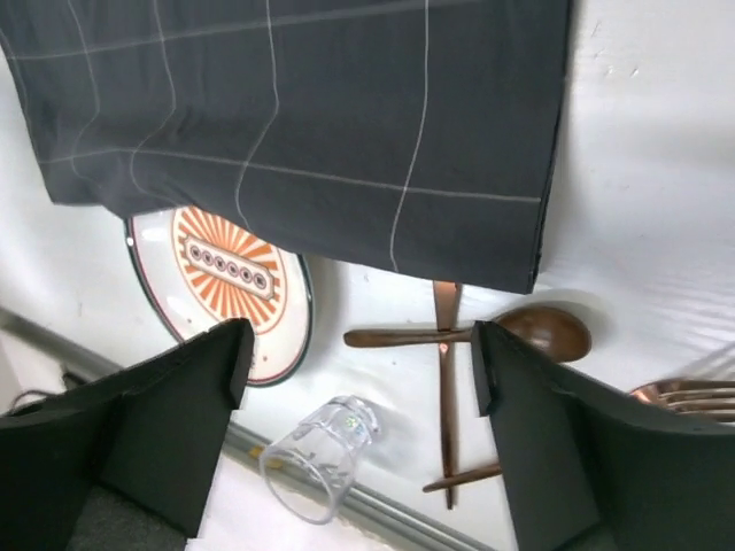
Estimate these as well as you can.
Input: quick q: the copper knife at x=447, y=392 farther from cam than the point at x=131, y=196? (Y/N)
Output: N
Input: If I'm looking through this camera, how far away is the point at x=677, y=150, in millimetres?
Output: I'd estimate 181 mm.
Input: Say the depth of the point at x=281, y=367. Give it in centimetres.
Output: About 34.1 cm.
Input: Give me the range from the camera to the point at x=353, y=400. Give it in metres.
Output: Looks like 0.341 m.
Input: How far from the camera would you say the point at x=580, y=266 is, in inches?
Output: Estimated at 8.6 in.
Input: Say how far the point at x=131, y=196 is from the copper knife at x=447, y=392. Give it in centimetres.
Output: Just about 27.8 cm.
